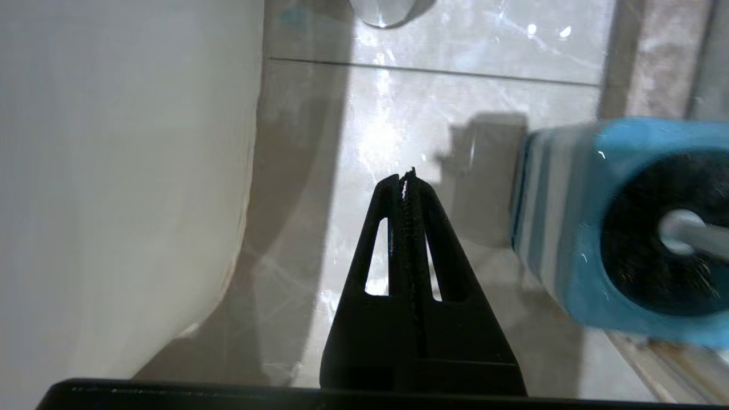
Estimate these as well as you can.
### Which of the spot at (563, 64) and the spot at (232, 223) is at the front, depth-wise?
spot at (563, 64)

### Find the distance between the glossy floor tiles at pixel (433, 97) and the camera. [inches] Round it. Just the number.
14

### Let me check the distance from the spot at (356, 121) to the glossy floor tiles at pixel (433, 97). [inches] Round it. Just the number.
3

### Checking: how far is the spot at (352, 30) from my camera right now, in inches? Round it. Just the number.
14

